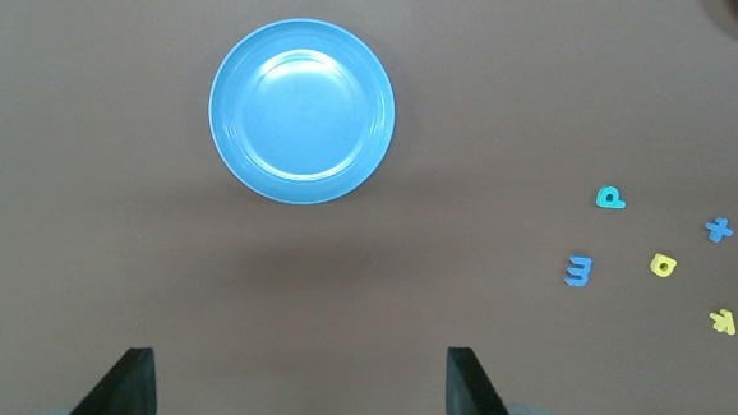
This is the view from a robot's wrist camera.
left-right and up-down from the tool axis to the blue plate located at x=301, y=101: 1.0 in left and 4.1 in up
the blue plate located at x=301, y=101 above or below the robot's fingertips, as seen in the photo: above
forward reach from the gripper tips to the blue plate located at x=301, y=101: 15.4 in
